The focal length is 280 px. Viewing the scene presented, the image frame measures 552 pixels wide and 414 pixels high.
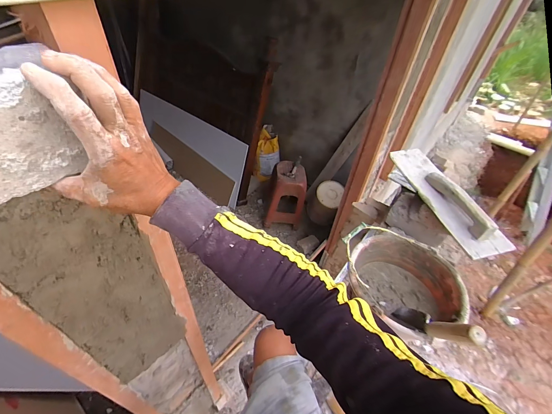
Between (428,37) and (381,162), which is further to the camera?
(381,162)

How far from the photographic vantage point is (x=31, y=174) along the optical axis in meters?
0.274

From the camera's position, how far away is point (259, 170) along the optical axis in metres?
2.926

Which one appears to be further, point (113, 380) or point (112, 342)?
point (113, 380)

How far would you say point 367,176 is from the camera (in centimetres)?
162.3

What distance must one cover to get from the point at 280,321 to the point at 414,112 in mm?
1758

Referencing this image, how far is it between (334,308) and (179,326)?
1.856 feet

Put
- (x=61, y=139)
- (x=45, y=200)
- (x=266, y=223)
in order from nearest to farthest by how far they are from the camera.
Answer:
(x=61, y=139), (x=45, y=200), (x=266, y=223)

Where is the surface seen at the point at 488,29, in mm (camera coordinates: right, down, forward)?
(1376, -1145, 1804)

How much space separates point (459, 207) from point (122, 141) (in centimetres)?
88.5

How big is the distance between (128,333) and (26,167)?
44.6cm

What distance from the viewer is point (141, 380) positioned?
0.736 metres

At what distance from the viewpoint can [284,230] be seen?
258.6 centimetres

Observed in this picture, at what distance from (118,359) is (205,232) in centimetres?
47.5

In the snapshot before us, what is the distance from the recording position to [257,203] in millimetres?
2817

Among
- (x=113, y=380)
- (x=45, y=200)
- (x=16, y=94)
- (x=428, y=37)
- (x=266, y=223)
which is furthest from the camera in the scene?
(x=266, y=223)

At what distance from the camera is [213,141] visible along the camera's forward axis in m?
2.826

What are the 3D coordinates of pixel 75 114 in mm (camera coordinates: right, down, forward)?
(-175, -81, 243)

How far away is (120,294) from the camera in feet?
1.672

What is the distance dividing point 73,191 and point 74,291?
20.7cm

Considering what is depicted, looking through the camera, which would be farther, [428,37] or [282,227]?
[282,227]

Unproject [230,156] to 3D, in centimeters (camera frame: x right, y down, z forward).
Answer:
(-42.9, -47.5, 265.0)

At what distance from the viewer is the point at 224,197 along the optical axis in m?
2.908
